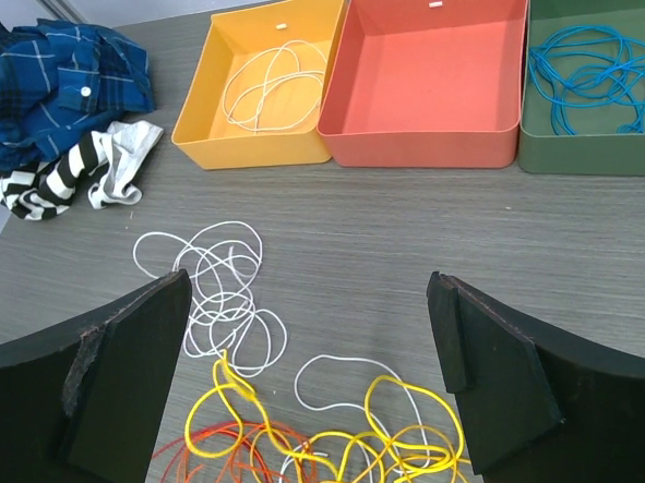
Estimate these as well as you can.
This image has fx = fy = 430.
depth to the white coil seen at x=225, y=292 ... 17.4 in
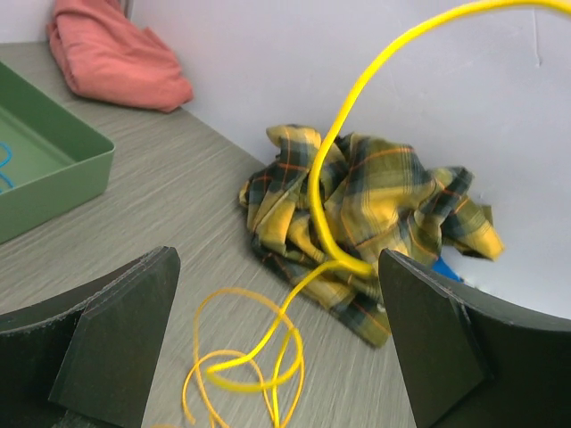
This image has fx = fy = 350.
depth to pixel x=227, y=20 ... 21.2 in
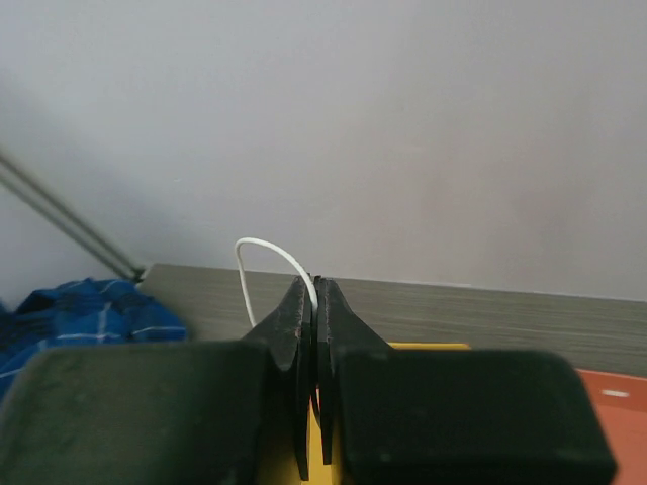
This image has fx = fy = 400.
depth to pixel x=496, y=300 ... 15.7 in
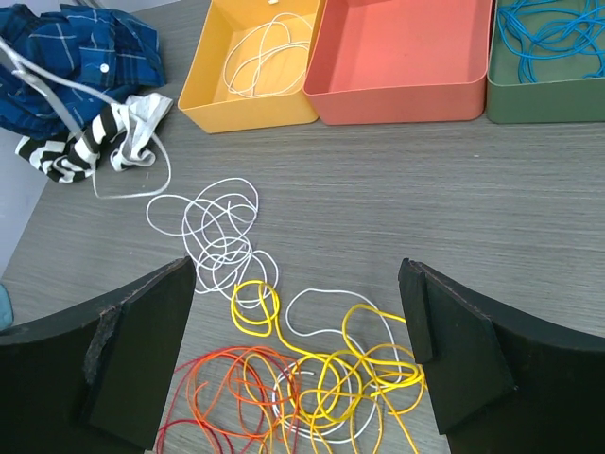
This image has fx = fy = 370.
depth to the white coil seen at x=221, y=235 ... 17.6 in
